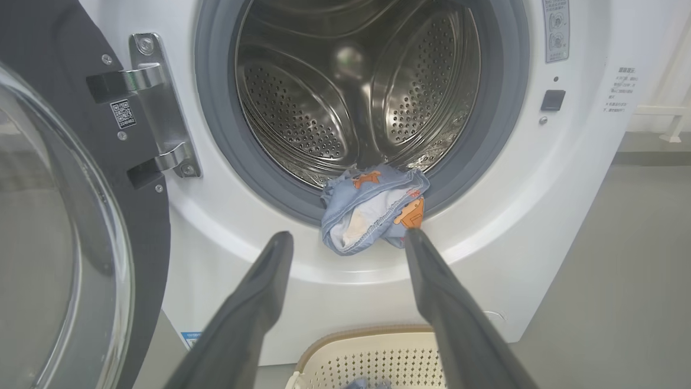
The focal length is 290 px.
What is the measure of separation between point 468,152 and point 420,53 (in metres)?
0.30

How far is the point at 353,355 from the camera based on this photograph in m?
0.44

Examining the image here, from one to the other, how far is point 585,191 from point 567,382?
347mm

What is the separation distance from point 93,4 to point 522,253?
1.684 ft

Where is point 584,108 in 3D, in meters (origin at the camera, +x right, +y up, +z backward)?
(0.247, 0.088, -0.281)

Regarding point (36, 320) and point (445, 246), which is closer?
point (36, 320)

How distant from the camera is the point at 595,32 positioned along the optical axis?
24.4 cm

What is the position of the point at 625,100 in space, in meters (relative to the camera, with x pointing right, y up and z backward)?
(0.285, 0.095, -0.272)

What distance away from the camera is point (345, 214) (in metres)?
0.34

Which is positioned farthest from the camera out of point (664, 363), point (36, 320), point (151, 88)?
point (664, 363)

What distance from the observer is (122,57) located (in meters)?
0.24

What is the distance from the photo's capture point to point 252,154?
0.31 metres

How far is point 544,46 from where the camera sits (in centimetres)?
25.8

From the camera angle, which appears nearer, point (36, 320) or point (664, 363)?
point (36, 320)

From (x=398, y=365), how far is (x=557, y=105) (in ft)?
1.39

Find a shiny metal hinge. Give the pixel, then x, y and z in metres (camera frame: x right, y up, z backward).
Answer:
[156,115], at (-0.167, 0.070, -0.258)

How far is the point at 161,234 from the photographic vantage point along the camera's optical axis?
0.884 ft

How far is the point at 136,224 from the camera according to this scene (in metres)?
0.24
